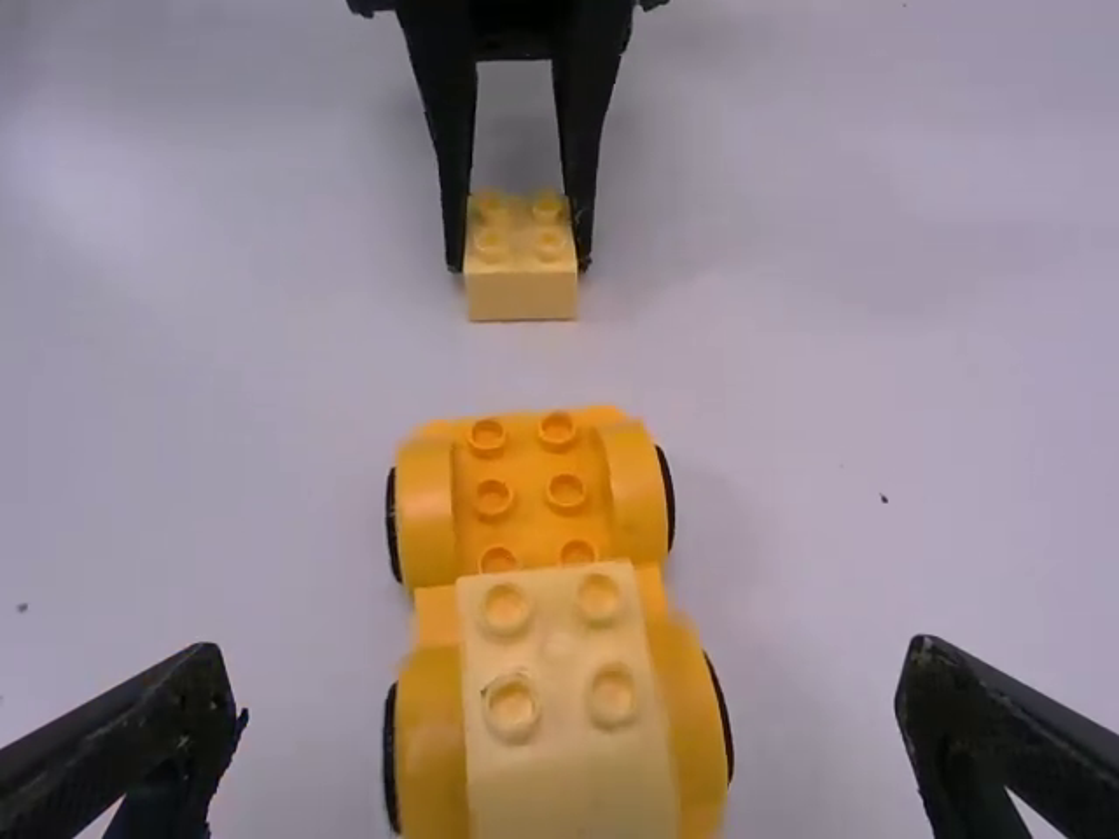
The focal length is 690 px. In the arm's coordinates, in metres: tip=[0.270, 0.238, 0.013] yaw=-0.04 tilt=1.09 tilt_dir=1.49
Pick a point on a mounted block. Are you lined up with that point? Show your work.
Mounted block: pixel (563, 698)
Spot straight below the gripper: (561, 705)
Offset right in the picture ≈ 0.001 m
Offset up in the picture ≈ 0.001 m
Picture right, in the arm's axes = (cos(yaw), sin(yaw)) = (cos(-0.04), sin(-0.04)) = (0.999, -0.040)
Picture up, in the arm's axes = (-sin(yaw), cos(yaw)) = (0.040, 0.999)
Move = offset right · picture right + offset up · picture up = 0.001 · (0.999, -0.040) + 0.001 · (0.040, 0.999) = (0.001, 0.001) m
New position = tip + move = (0.270, 0.238) + (0.001, 0.001) = (0.271, 0.239) m
Length of the move = √(0.001² + 0.001²) = 0.001 m
Lined up (within 0.02 m)? 0.001 < 0.02, so yes
